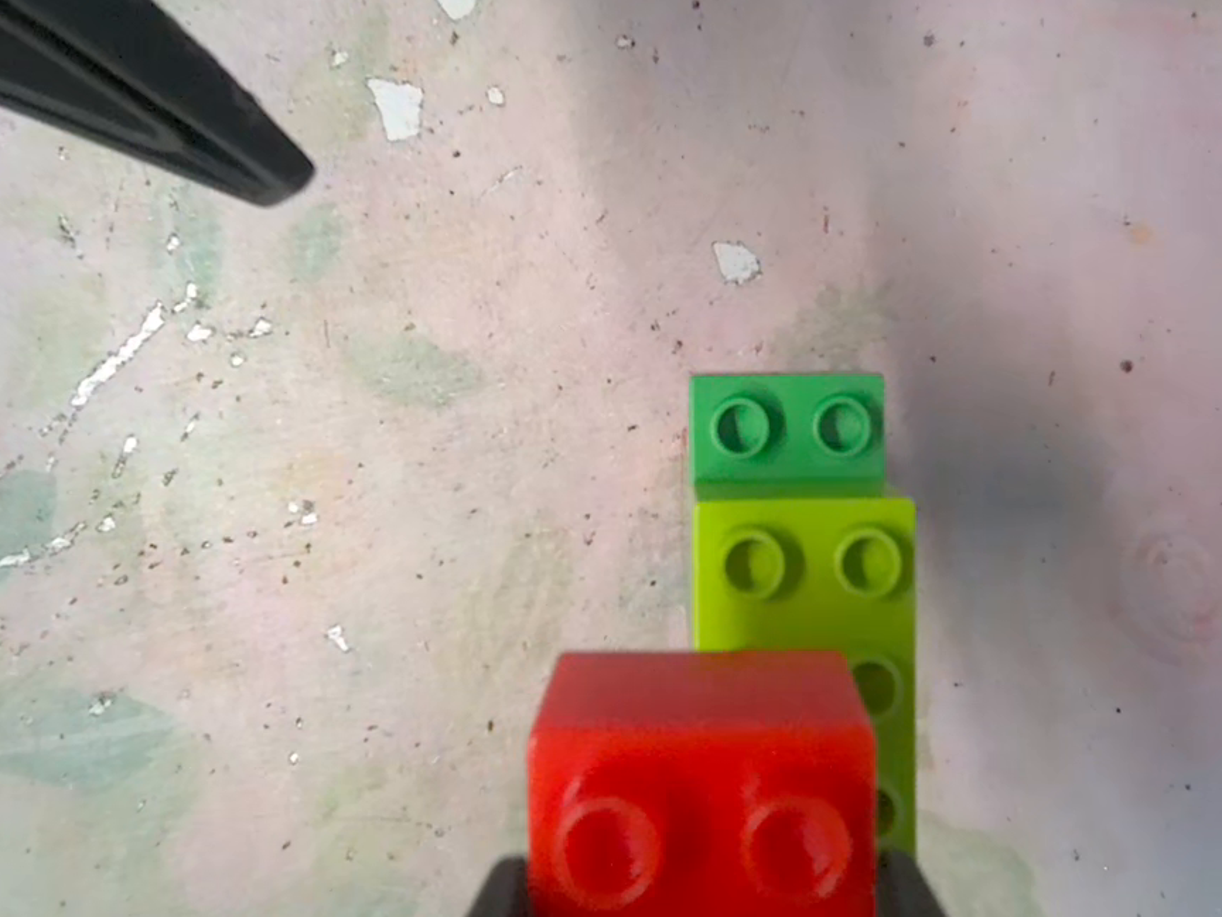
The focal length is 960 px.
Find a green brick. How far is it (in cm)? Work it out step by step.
Pixel: (784, 435)
Opposite edges: (689, 438), (884, 435)
Size in pixels = sqrt((884 - 689)^2 + (438 - 435)^2) = 195 px
Actual size: about 2.9 cm
Distance = focal length * actual size / size in pixels = 960 * 2.9 / 195 = 14.3 cm
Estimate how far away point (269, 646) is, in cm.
25.0
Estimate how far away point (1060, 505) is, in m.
0.258
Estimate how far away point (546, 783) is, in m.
0.081
